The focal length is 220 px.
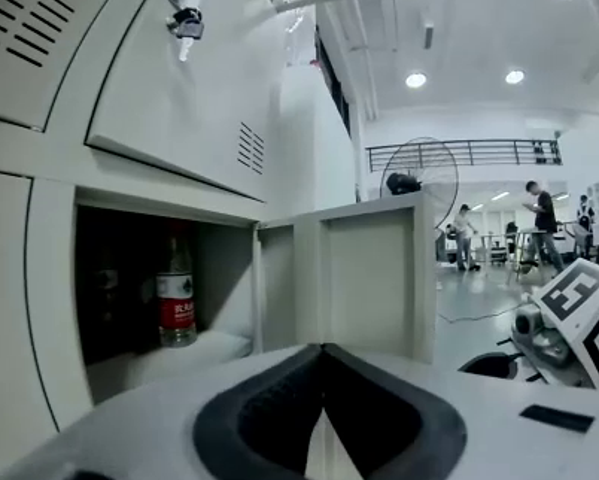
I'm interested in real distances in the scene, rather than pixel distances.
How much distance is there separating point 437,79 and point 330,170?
21.166 feet

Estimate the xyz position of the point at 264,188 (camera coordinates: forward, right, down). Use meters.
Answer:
(0.352, -0.056, -0.082)

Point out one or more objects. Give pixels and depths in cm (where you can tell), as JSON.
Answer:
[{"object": "open door", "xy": [364, 279]}, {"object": "red-labelled bottle", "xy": [178, 295], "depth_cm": 35.9}, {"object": "fan", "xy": [422, 166], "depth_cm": 147.7}]

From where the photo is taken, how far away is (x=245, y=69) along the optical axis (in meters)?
0.283

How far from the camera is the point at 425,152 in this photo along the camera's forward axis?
1.459 metres

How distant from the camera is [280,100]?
40.8 cm

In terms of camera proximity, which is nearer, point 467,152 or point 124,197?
point 124,197

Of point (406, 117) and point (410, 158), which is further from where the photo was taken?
point (406, 117)

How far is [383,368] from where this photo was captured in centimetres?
7.7

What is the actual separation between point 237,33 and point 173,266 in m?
0.384

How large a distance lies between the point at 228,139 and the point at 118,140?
14.5 centimetres

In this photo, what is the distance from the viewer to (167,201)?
19.6cm

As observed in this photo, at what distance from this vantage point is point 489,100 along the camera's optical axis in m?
4.450

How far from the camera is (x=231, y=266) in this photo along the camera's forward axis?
1.334ft

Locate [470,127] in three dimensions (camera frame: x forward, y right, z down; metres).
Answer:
(4.672, 4.559, -3.067)

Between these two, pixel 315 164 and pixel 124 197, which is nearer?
pixel 124 197

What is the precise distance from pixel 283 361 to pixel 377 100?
685.5 cm

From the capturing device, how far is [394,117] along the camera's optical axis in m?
5.487
